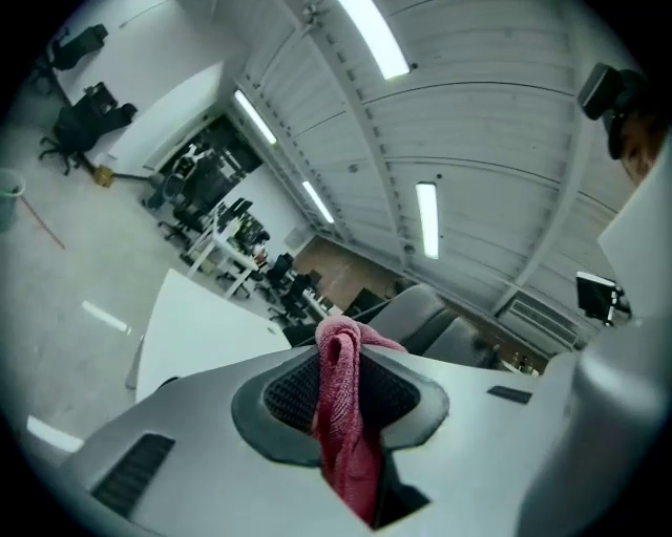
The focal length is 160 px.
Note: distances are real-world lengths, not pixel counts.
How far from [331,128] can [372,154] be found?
2.974 ft

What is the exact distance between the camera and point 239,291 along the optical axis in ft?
8.955

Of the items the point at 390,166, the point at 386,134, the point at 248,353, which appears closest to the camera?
the point at 248,353

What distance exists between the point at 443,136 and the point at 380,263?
3130mm

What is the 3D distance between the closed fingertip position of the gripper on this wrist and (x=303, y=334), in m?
1.905

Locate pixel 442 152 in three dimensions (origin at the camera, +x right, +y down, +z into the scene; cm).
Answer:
(111.9, -124.7, 128.7)

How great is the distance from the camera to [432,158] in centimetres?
143.3

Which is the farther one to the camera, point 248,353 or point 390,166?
point 390,166

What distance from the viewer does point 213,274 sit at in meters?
2.326

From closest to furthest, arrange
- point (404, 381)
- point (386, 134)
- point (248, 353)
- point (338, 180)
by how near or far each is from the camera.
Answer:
point (404, 381), point (248, 353), point (386, 134), point (338, 180)

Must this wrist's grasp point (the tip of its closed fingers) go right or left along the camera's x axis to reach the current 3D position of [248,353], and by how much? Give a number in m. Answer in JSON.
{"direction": "left", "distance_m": 0.318}

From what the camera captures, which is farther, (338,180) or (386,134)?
(338,180)

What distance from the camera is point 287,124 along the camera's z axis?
240.1 cm

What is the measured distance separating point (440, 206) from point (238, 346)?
2519mm

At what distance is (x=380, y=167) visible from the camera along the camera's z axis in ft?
6.286

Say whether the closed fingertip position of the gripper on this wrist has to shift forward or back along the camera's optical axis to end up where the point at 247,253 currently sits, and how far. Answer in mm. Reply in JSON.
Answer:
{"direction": "forward", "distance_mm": 1602}

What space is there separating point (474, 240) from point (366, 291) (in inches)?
86.30

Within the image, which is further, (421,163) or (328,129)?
(328,129)

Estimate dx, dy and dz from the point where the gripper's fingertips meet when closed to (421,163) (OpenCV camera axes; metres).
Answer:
(1.003, -1.336, 1.468)

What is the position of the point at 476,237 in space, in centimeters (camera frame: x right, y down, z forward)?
(192.1, -43.9, 177.6)

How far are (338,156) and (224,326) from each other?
2968 millimetres

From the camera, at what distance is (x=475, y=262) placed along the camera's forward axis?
2.095 m

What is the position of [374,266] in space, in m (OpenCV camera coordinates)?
(0.969, -0.056, 4.130)

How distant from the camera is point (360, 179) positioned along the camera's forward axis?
259.5 centimetres

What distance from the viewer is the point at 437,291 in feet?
9.871

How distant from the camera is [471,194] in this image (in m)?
1.404

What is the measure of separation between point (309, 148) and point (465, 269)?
12.291ft
